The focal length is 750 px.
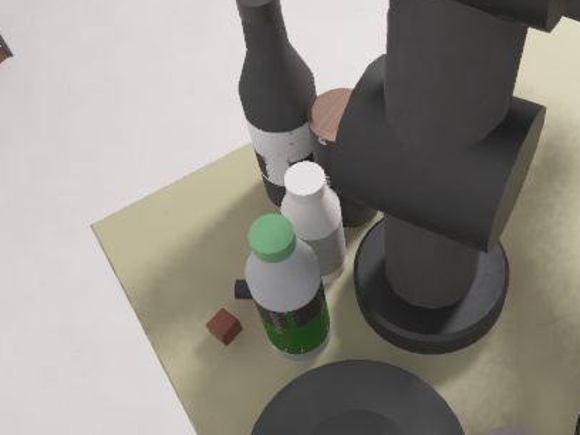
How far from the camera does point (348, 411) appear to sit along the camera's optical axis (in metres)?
0.58

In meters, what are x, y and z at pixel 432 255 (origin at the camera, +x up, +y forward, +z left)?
(-0.026, 0.507, -0.098)

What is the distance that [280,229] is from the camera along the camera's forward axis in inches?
19.20

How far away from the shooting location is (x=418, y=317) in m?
0.58

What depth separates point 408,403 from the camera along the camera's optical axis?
1.859 feet

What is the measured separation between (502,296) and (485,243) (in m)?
0.16

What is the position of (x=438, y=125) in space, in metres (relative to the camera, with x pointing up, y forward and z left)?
(0.050, 0.404, -0.081)

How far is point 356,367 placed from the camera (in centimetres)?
58.3

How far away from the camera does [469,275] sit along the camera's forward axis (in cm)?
55.5

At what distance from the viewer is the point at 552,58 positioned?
2.435 feet

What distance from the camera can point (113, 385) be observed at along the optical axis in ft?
5.37

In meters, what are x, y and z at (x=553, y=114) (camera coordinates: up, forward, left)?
(0.099, 0.706, -0.255)

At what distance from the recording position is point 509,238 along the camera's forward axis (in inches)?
25.28
